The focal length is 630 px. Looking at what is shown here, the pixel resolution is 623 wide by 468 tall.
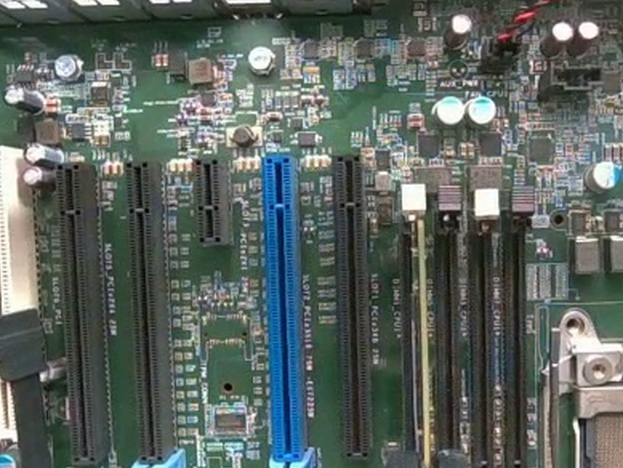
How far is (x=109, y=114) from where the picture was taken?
20.0cm

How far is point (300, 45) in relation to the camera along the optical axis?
0.631ft

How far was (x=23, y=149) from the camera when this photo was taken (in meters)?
0.200

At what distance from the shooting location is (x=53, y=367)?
0.196 metres

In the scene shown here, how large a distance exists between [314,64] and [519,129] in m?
0.064

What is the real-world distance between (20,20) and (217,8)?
0.059 meters

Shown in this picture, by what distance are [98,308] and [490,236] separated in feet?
0.396

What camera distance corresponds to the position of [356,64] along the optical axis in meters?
0.190

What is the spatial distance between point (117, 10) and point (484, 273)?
131mm

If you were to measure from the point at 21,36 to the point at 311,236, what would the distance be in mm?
107

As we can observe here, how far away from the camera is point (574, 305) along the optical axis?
0.602ft

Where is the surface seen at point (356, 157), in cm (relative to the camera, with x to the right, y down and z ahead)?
(1.3, -2.2, 18.4)

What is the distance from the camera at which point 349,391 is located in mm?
189

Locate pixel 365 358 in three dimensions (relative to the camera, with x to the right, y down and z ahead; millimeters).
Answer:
(17, 37, 189)

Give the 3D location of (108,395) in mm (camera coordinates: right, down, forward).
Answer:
(-62, 50, 202)

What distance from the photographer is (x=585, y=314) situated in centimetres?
18.3

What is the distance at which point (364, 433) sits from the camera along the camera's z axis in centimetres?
18.8

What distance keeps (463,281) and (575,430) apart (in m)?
0.057
